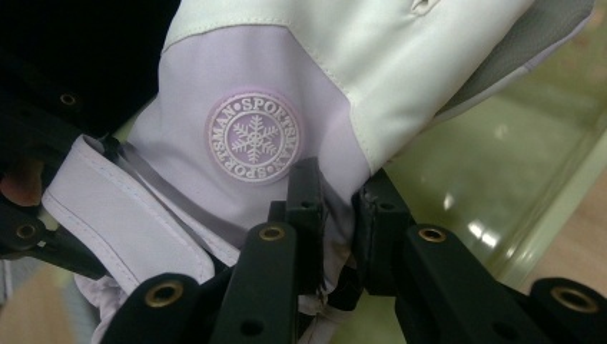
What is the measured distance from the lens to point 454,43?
0.259 feet

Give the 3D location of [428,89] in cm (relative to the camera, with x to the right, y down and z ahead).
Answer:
(3.4, -2.2, 8.4)

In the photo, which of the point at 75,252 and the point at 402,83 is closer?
the point at 402,83

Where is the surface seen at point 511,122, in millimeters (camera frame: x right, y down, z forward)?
(134, -31, 198)

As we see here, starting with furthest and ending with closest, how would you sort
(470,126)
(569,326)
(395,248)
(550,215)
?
(470,126)
(550,215)
(395,248)
(569,326)

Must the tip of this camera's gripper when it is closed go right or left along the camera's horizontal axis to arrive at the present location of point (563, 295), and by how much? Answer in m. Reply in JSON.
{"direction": "right", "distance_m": 0.039}

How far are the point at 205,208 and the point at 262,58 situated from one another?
0.054 meters

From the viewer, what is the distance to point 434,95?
85mm

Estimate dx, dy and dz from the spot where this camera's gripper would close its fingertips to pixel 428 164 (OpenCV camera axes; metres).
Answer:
(0.073, -0.011, 0.090)

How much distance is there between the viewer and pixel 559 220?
6.52 inches

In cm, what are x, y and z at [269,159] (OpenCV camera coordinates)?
(-1.0, -0.4, 9.8)

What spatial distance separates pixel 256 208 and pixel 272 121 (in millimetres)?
32

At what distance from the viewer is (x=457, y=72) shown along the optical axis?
8.2cm

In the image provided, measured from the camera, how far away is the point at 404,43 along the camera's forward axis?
8.4 centimetres

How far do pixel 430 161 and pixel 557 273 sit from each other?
0.286 ft

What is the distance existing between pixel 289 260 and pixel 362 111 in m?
0.049

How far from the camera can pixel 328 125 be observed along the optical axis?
97mm

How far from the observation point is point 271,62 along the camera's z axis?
9.1 centimetres

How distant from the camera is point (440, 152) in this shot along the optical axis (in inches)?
8.01

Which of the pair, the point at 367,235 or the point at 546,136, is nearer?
the point at 367,235

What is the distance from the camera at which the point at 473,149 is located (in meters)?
0.198

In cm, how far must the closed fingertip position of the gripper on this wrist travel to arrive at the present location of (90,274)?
10.7

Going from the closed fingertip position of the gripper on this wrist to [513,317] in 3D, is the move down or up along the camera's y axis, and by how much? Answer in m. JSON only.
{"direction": "down", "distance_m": 0.017}

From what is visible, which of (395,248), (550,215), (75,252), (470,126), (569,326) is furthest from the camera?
(470,126)

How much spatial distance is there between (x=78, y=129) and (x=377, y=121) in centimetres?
12.3

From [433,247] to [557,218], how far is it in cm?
14.6

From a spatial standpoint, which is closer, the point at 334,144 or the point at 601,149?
the point at 334,144
